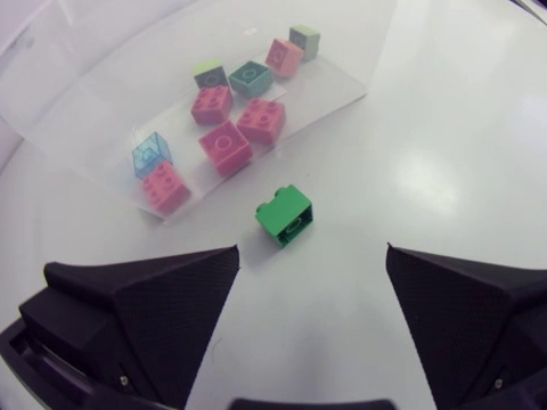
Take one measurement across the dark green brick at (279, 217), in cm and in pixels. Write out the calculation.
Physical size ≈ 3.2 cm
Endpoints: (265, 231), (304, 196)
Size in the image = √((304 - 265)² + (231 - 196)²) = 52 px
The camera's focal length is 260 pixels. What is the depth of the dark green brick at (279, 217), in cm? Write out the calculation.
Depth = focal length × physical size / size in the image = 260 × 3.2 / 52 = 16.0 cm
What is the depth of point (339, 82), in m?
0.198
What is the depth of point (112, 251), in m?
0.176
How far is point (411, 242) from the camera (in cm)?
17.4
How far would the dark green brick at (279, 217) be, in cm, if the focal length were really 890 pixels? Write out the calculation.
Depth = focal length × physical size / size in the image = 890 × 3.2 / 52 = 54.8 cm
